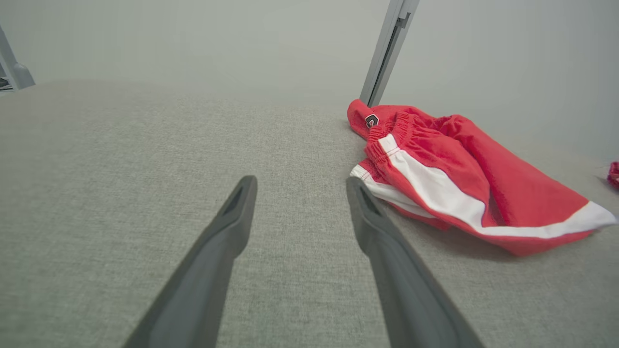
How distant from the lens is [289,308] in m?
0.139

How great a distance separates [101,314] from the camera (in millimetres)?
120

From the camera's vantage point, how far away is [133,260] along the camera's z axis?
0.144 m

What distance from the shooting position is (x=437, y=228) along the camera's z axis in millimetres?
204

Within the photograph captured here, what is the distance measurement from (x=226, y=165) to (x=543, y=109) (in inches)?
37.38

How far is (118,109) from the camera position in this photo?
0.928ft

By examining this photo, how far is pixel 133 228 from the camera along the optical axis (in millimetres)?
161

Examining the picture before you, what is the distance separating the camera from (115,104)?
11.58 inches

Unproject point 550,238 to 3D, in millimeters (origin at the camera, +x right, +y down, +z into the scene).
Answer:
(179, 55, 169)

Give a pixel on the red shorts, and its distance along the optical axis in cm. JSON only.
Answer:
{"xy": [464, 174], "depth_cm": 19.1}

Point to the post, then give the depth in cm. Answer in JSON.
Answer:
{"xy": [387, 53], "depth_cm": 63.3}

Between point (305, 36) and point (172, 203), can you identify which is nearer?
point (172, 203)

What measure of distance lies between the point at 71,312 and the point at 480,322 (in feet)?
0.807

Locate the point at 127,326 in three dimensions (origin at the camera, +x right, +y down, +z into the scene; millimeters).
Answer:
(-97, 86, 119)

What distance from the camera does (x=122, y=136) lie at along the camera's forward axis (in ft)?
0.784

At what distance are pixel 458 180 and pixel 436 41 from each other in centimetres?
56.8

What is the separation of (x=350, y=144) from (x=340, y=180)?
73 millimetres

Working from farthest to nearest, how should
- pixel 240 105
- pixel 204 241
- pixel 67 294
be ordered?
pixel 240 105 → pixel 67 294 → pixel 204 241

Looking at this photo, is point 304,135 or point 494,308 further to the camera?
point 304,135
